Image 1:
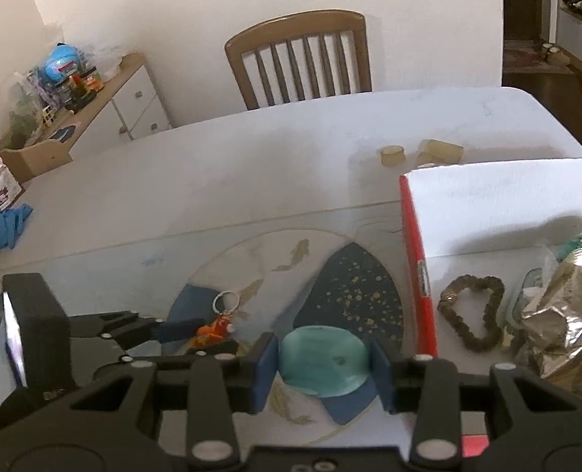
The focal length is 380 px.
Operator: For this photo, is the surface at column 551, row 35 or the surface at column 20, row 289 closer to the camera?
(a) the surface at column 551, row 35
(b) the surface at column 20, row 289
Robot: (b) the surface at column 20, row 289
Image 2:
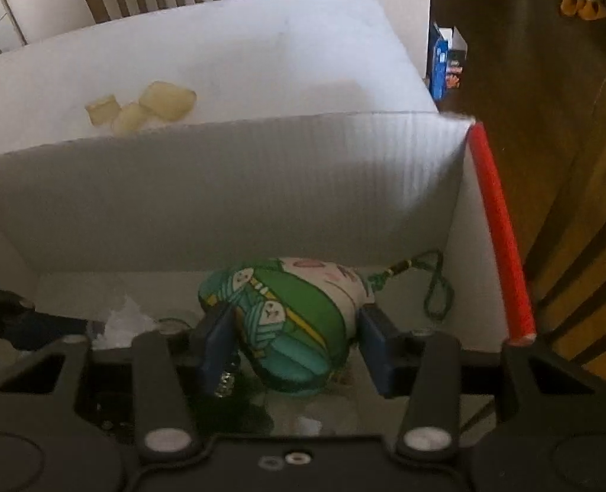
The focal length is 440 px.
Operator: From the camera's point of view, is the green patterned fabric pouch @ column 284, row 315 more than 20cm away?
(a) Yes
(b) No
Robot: (b) No
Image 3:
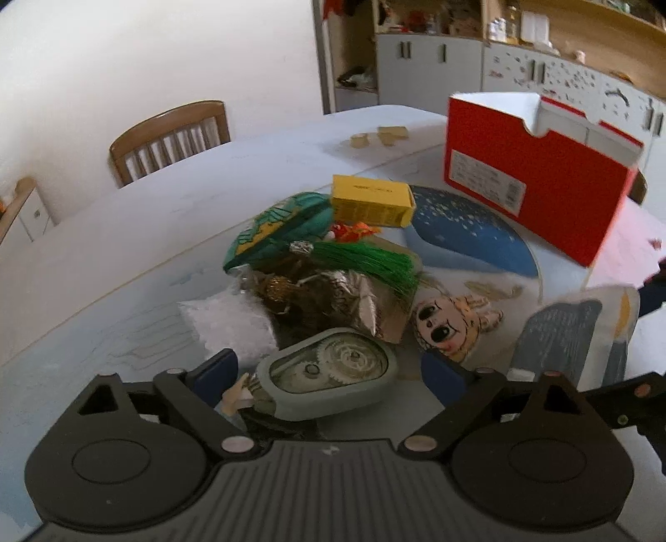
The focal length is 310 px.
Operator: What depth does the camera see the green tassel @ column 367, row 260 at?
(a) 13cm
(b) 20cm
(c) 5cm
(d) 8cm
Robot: (b) 20cm
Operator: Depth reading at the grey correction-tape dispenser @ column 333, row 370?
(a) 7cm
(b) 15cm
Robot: (b) 15cm
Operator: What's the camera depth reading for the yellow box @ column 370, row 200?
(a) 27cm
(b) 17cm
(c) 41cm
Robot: (a) 27cm
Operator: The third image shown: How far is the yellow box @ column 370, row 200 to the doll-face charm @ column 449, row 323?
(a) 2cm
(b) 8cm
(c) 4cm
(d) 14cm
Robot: (d) 14cm
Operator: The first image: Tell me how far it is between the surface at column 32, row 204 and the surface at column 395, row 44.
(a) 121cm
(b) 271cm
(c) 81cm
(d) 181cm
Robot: (a) 121cm
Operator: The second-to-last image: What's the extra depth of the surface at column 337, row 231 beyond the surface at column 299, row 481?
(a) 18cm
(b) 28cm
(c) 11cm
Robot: (a) 18cm
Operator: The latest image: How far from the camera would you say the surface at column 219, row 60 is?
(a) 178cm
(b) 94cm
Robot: (b) 94cm
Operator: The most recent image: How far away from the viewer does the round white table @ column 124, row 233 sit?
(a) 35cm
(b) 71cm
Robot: (a) 35cm
